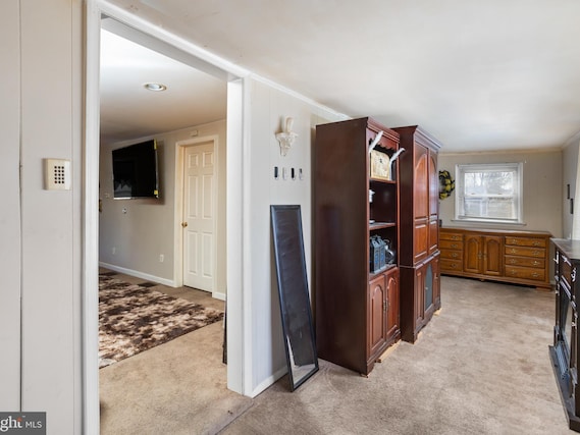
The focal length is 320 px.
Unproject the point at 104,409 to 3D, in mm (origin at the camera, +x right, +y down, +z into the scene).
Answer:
(-1190, 1233, 2107)

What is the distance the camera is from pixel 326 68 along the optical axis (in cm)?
207

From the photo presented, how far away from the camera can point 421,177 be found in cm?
323

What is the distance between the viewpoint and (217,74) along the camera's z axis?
207 centimetres

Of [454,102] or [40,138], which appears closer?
[40,138]

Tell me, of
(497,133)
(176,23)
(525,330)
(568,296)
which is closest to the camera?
(176,23)

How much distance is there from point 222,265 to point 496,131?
3.86 m

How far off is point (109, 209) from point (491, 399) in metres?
6.17

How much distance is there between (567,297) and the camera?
2.32 meters

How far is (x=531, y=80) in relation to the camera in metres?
2.20

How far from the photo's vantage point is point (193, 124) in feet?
14.2

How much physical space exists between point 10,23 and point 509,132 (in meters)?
4.67

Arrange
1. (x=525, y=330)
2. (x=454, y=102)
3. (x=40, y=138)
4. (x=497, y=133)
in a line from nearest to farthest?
(x=40, y=138), (x=454, y=102), (x=525, y=330), (x=497, y=133)

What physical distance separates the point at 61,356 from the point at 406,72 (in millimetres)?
2400

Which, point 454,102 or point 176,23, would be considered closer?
point 176,23

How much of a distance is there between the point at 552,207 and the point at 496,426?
14.6 ft

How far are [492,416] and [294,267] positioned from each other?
1.59 meters

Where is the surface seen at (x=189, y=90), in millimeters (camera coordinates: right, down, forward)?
(-885, -1122, 2856)

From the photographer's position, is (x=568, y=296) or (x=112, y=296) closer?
(x=568, y=296)

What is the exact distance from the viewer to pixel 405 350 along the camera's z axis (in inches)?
113

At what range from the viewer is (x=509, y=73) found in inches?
82.2

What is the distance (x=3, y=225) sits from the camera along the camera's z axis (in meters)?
1.15

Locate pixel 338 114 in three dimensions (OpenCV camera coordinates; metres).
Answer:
(0.49, -1.02, 3.16)
